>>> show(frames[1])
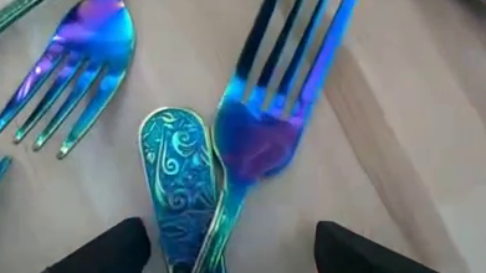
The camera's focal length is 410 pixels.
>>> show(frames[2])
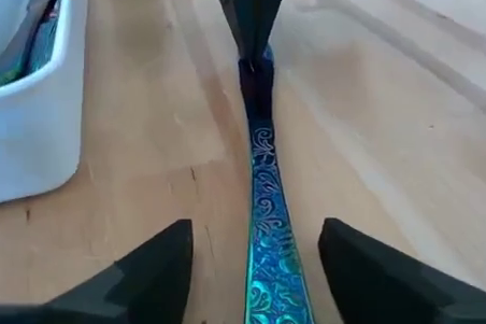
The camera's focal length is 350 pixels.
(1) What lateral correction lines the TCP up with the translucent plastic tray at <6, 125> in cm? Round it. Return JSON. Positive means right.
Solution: {"right_cm": -8}
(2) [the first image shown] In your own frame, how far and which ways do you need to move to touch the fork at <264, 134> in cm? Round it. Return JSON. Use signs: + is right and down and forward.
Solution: {"right_cm": 1, "down_cm": -3, "forward_cm": 1}
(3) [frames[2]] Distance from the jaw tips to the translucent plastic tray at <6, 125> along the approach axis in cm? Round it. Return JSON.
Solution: {"estimate_cm": 1}
